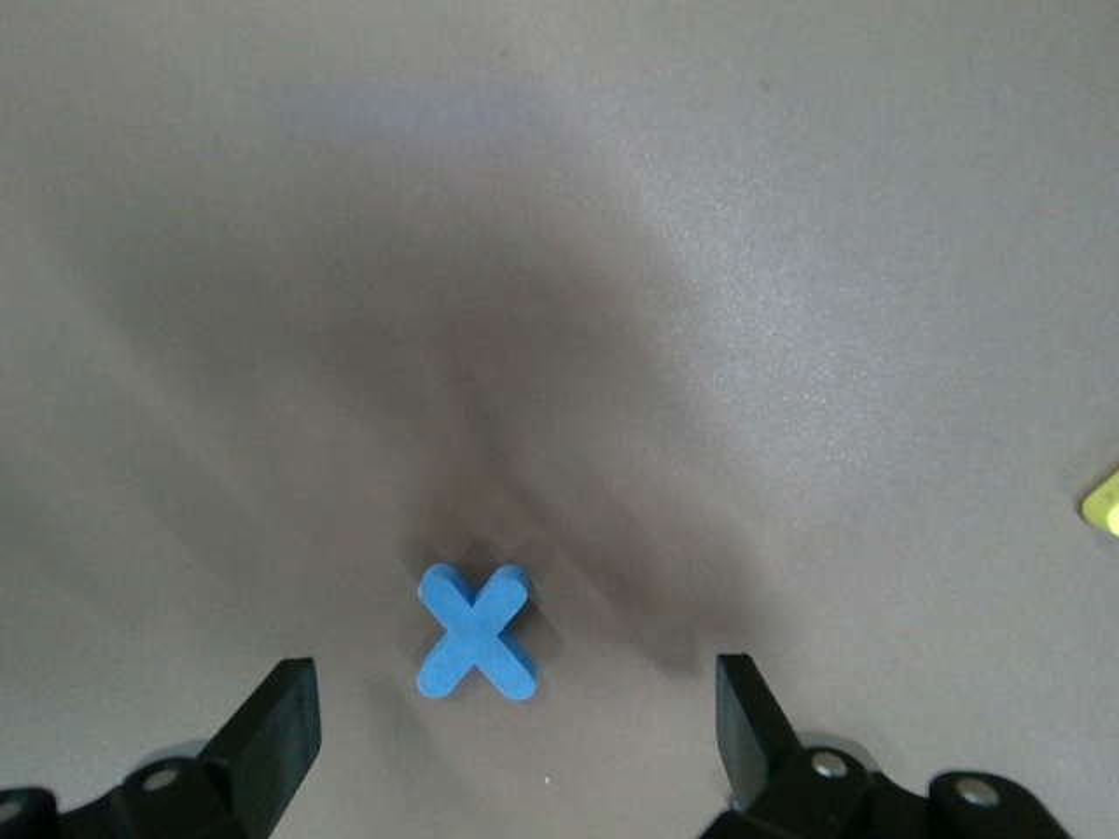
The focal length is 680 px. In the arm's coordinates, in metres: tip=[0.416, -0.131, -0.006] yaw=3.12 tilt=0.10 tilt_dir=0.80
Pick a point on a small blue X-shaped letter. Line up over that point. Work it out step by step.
Small blue X-shaped letter: pixel (479, 642)
Spot straight below the gripper: (519, 668)
Gap right in the image ≈ -0.009 m
Gap up in the image ≈ 0.007 m
Image right, in the arm's axes = (cos(yaw), sin(yaw)) = (cos(3.12), sin(3.12)) = (-1.000, 0.022)
Image up, in the arm's axes = (-sin(yaw), cos(yaw)) = (-0.022, -1.000)
Move = gap right × image right + gap up × image up = -0.009 × (-1.000, 0.022) + 0.007 × (-0.022, -1.000) = (0.009, -0.007) m
Goal = tip + move = (0.416, -0.131) + (0.009, -0.007) = (0.425, -0.138) m
Length of the move = √(0.009² + (-0.007)²) = 0.011 m
Lined up before the move (within 0.02 m)? 0.011 < 0.02, so yes
